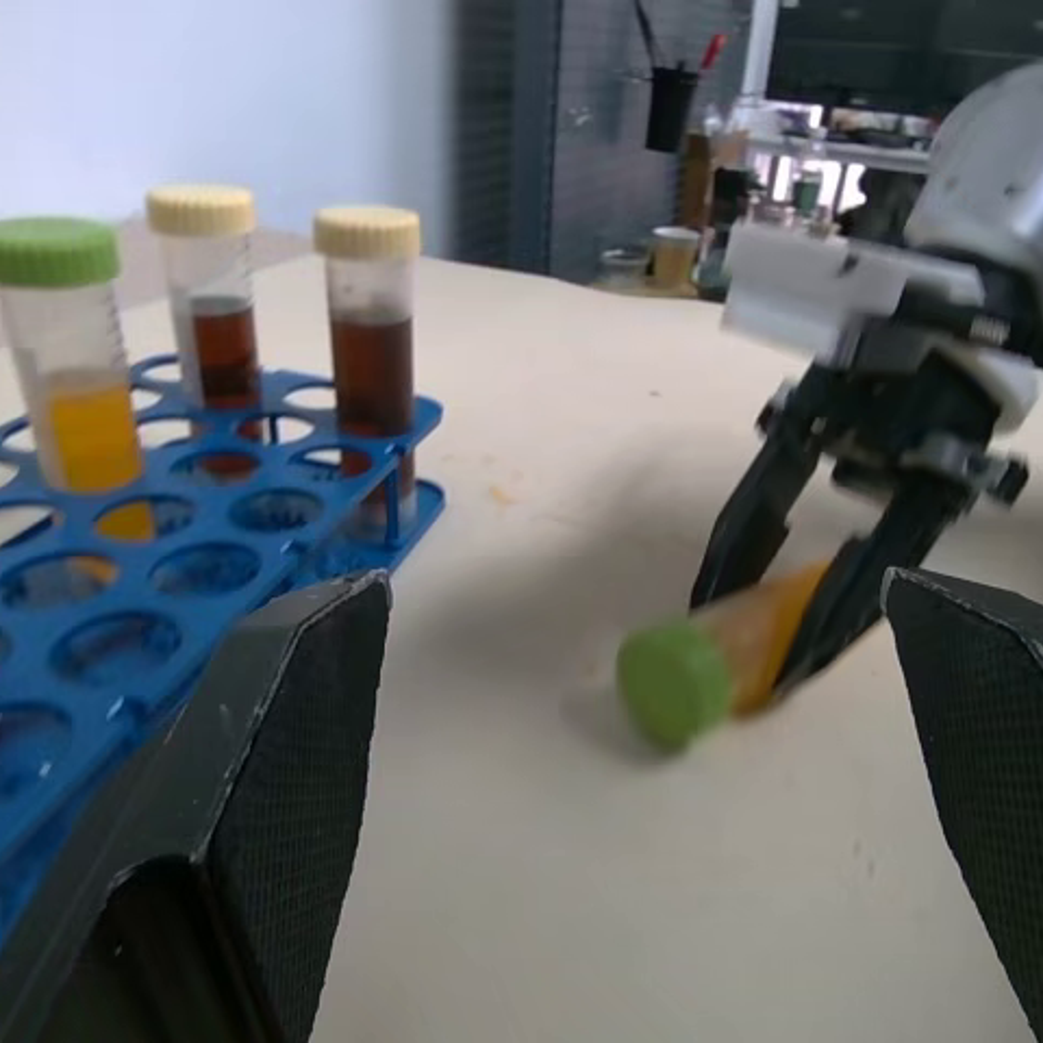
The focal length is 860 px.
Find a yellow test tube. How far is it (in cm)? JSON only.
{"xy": [53, 266], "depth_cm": 22.1}
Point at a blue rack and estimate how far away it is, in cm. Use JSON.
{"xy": [96, 629], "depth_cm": 20.6}
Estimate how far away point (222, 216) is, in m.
0.285
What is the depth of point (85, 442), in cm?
25.1
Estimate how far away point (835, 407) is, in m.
0.266
